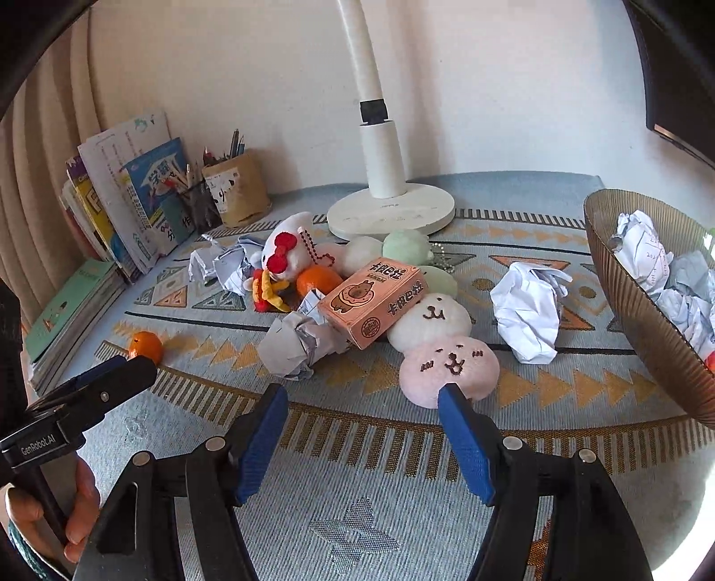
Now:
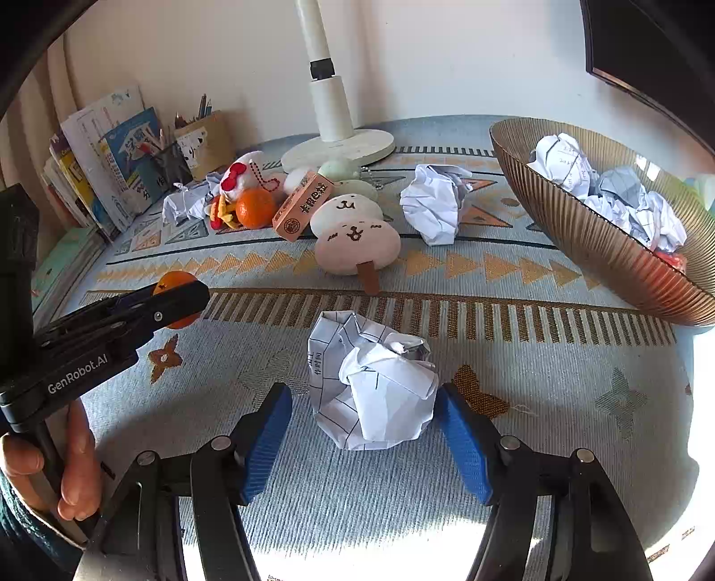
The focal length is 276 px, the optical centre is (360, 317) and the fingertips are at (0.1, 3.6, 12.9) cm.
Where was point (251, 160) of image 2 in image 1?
[300, 227]
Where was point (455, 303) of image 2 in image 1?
[550, 440]
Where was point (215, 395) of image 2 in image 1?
[280, 538]
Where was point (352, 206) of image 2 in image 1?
[442, 316]
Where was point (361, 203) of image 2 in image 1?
[451, 311]
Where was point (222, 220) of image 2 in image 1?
[269, 303]
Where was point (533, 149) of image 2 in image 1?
[615, 232]
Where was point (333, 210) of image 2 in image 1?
[419, 320]
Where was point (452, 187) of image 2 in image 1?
[552, 297]
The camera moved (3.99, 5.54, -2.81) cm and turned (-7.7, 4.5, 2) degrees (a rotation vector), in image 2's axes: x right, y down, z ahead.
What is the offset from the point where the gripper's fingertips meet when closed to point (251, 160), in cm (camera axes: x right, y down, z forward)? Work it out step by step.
Same point in image 1: (300, 227)
Lens distortion: too large to triangulate
Depth ≈ 21.5 cm
Right of the camera ≈ -10.4 cm
Down from the camera ≈ -14.9 cm
Offset = (right, down, depth) − fingertips = (-10.4, -14.9, 21.5) − (0.1, 3.6, 12.9) = (-10.5, -18.5, 8.6) cm
Between the fingers? no
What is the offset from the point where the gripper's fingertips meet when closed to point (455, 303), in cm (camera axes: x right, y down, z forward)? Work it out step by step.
Same point in image 1: (550, 440)
Lens distortion: too large to triangulate
Depth ≈ 15.6 cm
Right of the camera = (x − centre x) × depth ÷ focal length = (455 − 360) × 15.6 ÷ 276 = 5.4 cm
Down from the camera = (y − centre y) × depth ÷ focal length = (303 − 317) × 15.6 ÷ 276 = -0.8 cm
Offset = (right, down, depth) − fingertips = (5.4, -0.8, 15.6) − (0.1, 3.6, 12.9) = (5.3, -4.4, 2.7) cm
Between the fingers? no
